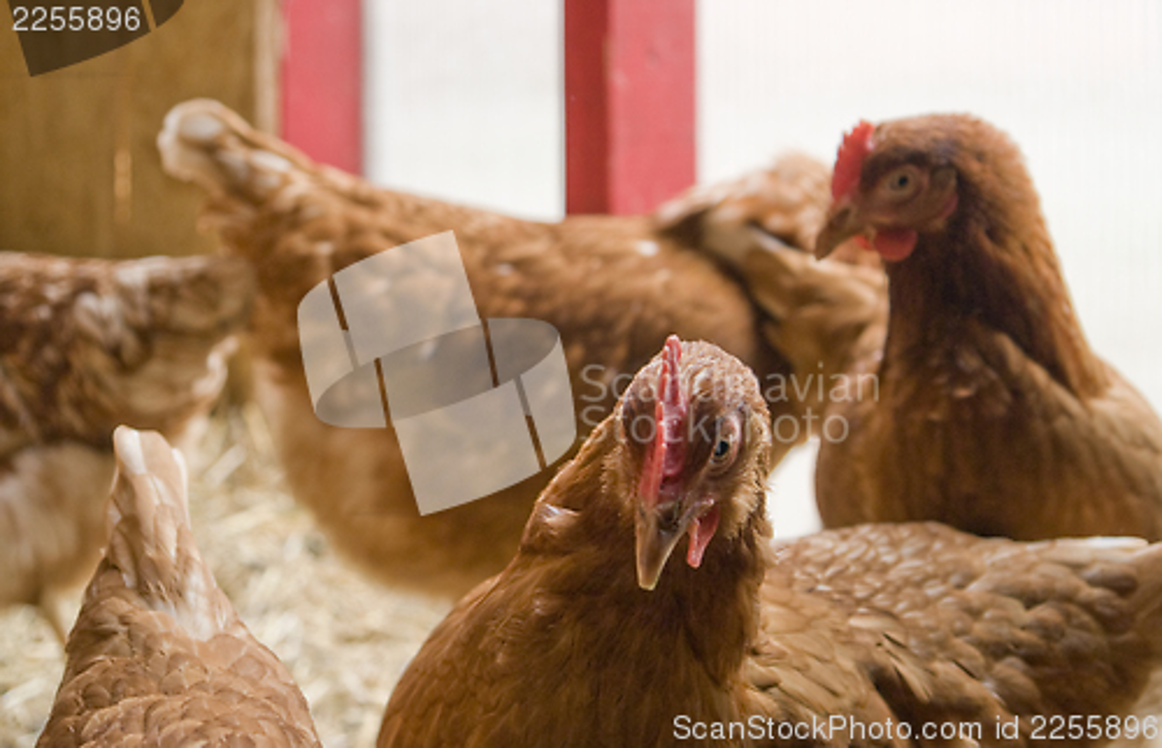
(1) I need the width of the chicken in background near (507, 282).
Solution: 183 mm.
